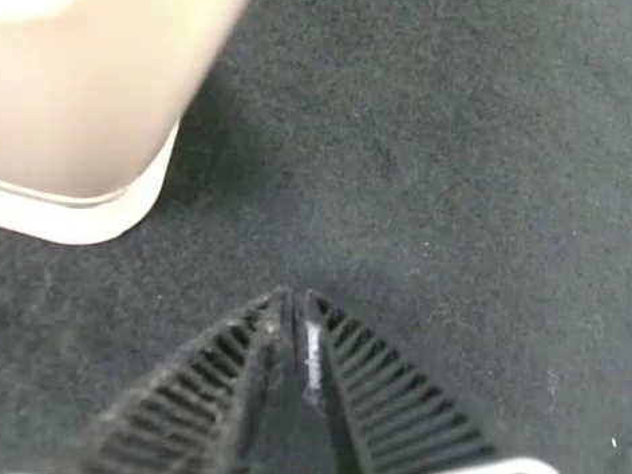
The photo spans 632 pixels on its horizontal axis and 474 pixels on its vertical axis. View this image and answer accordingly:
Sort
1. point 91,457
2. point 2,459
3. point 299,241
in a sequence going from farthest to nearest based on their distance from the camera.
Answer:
point 299,241 > point 2,459 > point 91,457

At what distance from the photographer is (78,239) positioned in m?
0.126

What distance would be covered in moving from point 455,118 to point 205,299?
8.1cm

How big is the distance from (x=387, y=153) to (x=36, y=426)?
0.318 feet

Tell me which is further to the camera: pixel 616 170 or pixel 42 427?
pixel 616 170

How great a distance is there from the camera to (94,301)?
12.6 centimetres

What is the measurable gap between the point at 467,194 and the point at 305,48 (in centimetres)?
5.7

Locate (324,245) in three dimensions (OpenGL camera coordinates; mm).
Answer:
(2, -2, -144)

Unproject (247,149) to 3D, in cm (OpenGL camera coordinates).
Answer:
(-1.6, 2.0, -14.1)

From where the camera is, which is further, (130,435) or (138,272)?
(138,272)

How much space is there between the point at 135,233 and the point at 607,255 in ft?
0.419

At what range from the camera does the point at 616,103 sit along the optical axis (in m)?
0.180

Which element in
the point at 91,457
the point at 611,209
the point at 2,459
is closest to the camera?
the point at 91,457

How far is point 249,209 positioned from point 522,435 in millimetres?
89

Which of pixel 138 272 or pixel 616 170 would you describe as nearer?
pixel 138 272

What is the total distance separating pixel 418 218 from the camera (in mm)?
154

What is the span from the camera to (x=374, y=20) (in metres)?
0.157

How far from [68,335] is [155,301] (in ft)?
0.057

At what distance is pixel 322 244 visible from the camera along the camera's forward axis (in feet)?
0.473

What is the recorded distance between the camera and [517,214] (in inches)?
6.44

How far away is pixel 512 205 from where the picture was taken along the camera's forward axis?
0.163m

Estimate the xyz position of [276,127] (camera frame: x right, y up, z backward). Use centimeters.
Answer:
(-0.9, 2.6, -14.4)

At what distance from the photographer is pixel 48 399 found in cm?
12.1
